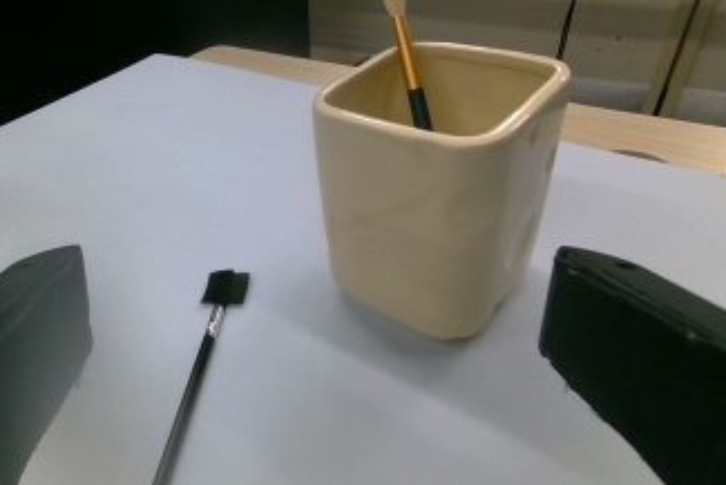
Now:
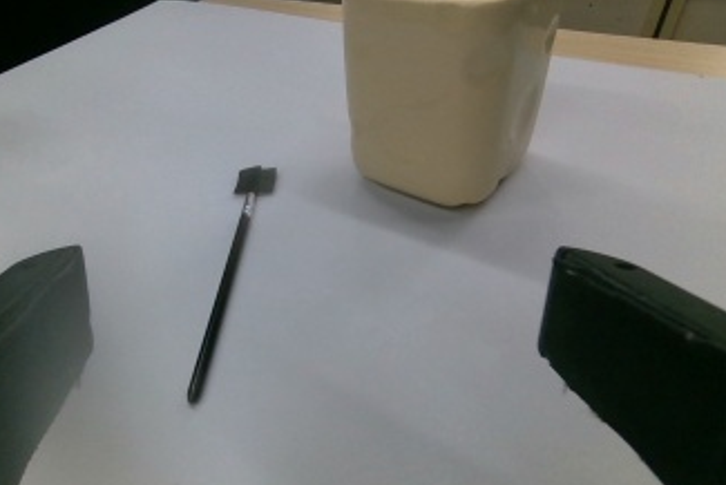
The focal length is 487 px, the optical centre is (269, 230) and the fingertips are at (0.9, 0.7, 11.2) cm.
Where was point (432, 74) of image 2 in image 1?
[411, 210]
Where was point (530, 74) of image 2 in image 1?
[528, 202]
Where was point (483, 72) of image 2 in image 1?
[469, 213]
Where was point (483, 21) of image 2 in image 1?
[467, 162]
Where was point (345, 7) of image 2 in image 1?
[315, 124]
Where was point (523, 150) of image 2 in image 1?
[522, 272]
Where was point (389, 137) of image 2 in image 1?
[368, 262]
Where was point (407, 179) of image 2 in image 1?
[390, 306]
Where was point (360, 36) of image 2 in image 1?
[332, 157]
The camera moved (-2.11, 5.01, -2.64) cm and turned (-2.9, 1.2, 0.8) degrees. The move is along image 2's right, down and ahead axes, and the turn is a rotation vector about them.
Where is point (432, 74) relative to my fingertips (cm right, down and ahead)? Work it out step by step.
Same point in image 1: (411, 210)
Lens distortion: small
With the camera's turn undone = (411, 210) rotated by (2.9, -1.2, -0.8) degrees = (400, 184)
Disparity in y = 184 − 74 = 110 px
Pixels from centre = 184 − 230 = -46 px
Depth = (focal length × move down − pixels from centre × move ahead) ÷ disparity = (487 × 5.01 − (-46) × (-2.64)) ÷ 110 = (2439.87 − 121.44) ÷ 110 = 2318.43 ÷ 110 = 21.1 cm
Right of the camera = (x − centre x) × depth ÷ focal length = (432 − 269) × 21.1 ÷ 487 = 7.1 cm
Down from the camera = (y − centre y) × depth ÷ focal length = (74 − 230) × 21.1 ÷ 487 = -6.8 cm
Offset = (right, down, depth) − fingertips = (7.1, -6.8, 21.1) − (0.9, 0.7, 11.2) = (6.2, -7.5, 9.9) cm
If I closed now, would that point be between the fingertips? no
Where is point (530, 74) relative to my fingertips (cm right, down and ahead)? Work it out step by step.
Same point in image 1: (528, 202)
Lens distortion: small
With the camera's turn undone = (528, 202) rotated by (2.9, -1.2, -0.8) degrees = (516, 174)
Disparity in y = 174 − 74 = 100 px
Pixels from centre = 174 − 230 = -56 px
Depth = (focal length × move down − pixels from centre × move ahead) ÷ disparity = (487 × 5.01 − (-56) × (-2.64)) ÷ 100 = (2439.87 − 147.84) ÷ 100 = 2292.03 ÷ 100 = 22.9 cm
Right of the camera = (x − centre x) × depth ÷ focal length = (530 − 269) × 22.9 ÷ 487 = 12.3 cm
Down from the camera = (y − centre y) × depth ÷ focal length = (74 − 230) × 22.9 ÷ 487 = -7.3 cm
Offset = (right, down, depth) − fingertips = (12.3, -7.3, 22.9) − (0.9, 0.7, 11.2) = (11.4, -8.0, 11.7) cm
If I closed now, would that point be between the fingertips? no
